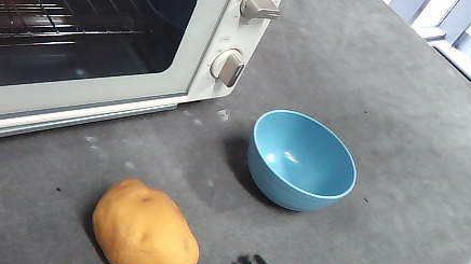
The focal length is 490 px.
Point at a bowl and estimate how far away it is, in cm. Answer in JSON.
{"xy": [301, 160], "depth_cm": 55.6}
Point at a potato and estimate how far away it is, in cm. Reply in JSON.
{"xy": [146, 233], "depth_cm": 35.8}
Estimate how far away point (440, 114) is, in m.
0.817
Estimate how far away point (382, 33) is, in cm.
93.2
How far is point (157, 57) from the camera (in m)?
0.441
